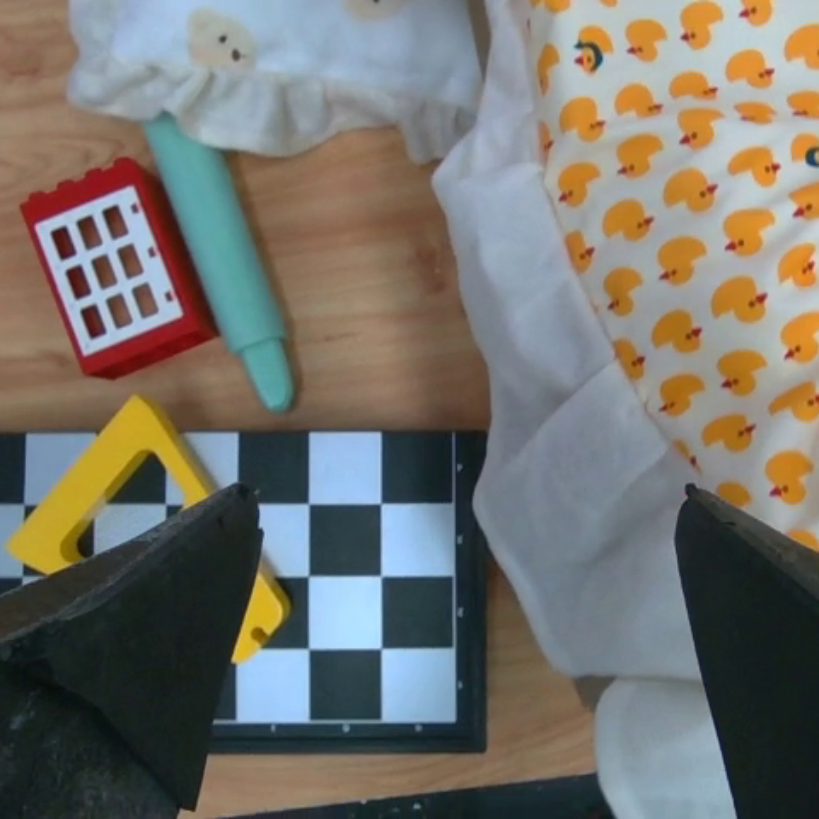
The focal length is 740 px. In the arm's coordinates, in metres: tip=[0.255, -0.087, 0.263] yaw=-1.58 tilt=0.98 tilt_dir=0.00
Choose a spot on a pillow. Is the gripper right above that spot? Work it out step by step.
Pillow: at (277, 72)
Spot straight below the gripper: (471, 492)
Error right in the image ≈ -0.099 m
Error up in the image ≈ 0.204 m
Image right, in the arm's axes = (cos(yaw), sin(yaw)) = (cos(-1.58), sin(-1.58)) = (-0.009, -1.000)
Image up, in the arm's axes = (-sin(yaw), cos(yaw)) = (1.000, -0.009)
Move = error right × image right + error up × image up = -0.099 × (-0.009, -1.000) + 0.204 × (1.000, -0.009) = (0.205, 0.097) m
Goal = tip + move = (0.255, -0.087) + (0.205, 0.097) = (0.460, 0.010) m
Length of the move = √(0.205² + 0.097²) = 0.227 m
Lined up (within 0.02 m)? 0.227 ≥ 0.02, so no
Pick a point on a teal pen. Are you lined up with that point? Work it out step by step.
Teal pen: at (191, 162)
Spot straight below the gripper: (471, 492)
Error right in the image ≈ -0.145 m
Error up in the image ≈ 0.163 m
Image right, in the arm's axes = (cos(yaw), sin(yaw)) = (cos(-1.58), sin(-1.58)) = (-0.009, -1.000)
Image up, in the arm's axes = (-sin(yaw), cos(yaw)) = (1.000, -0.009)
Move = error right × image right + error up × image up = -0.145 × (-0.009, -1.000) + 0.163 × (1.000, -0.009) = (0.164, 0.144) m
Goal = tip + move = (0.255, -0.087) + (0.164, 0.144) = (0.419, 0.057) m
Length of the move = √(0.164² + 0.144²) = 0.218 m
Lined up (within 0.02 m)? 0.218 ≥ 0.02, so no
